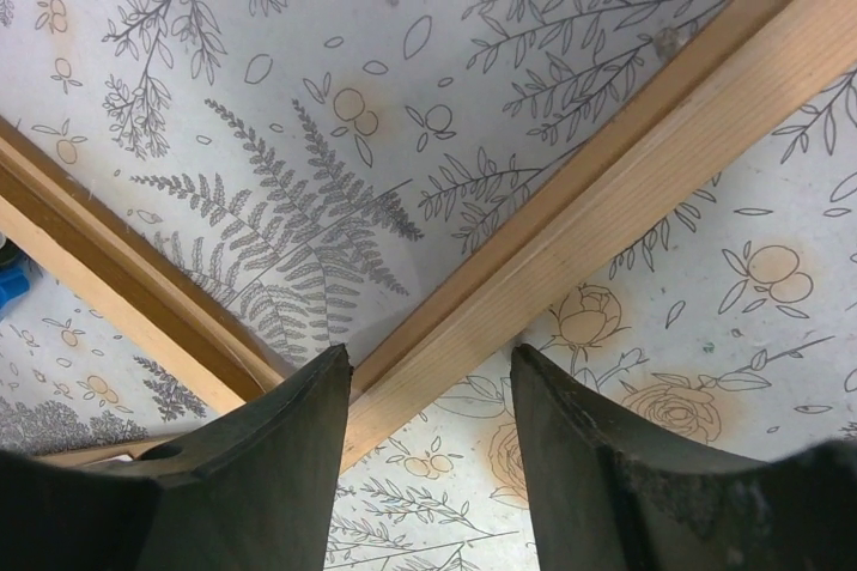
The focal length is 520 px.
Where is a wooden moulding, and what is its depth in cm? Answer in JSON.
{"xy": [776, 47], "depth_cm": 9.1}
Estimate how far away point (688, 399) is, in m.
0.141
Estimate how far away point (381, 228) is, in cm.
14.6
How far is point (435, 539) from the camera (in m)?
0.204
